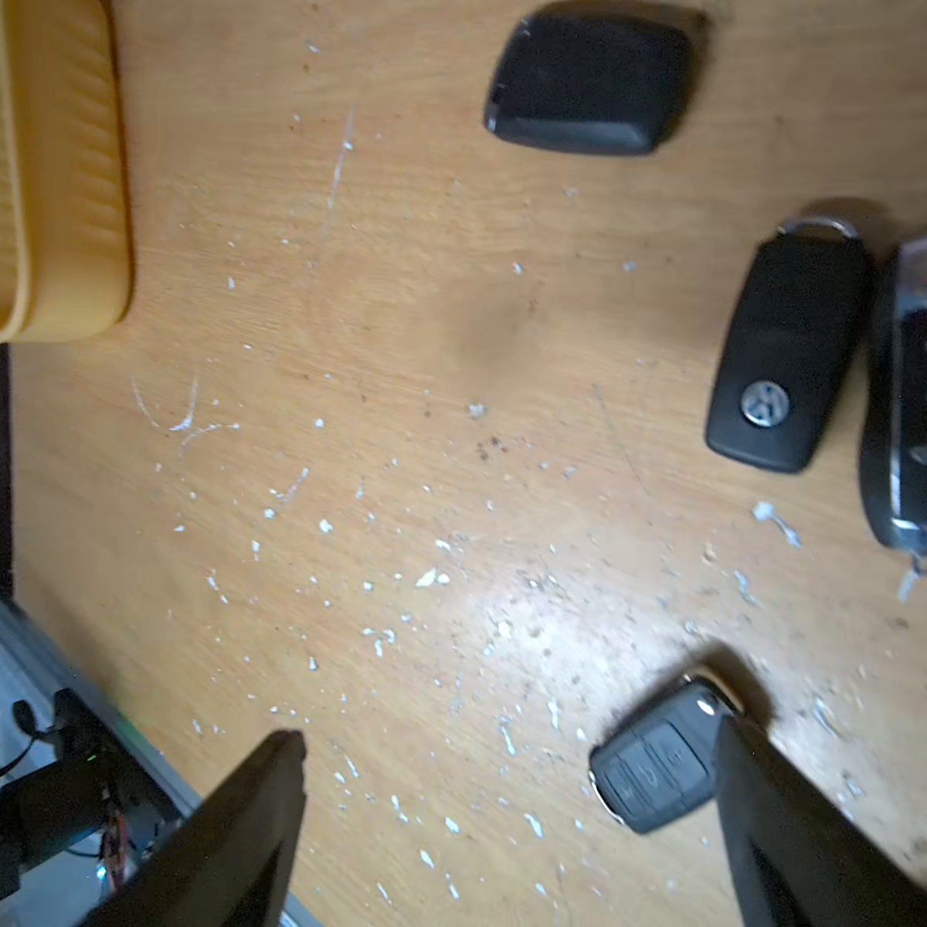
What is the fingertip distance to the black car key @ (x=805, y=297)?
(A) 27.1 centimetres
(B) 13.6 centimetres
B
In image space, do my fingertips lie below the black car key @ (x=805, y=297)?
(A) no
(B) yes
B
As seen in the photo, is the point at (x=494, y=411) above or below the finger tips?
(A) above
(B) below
A
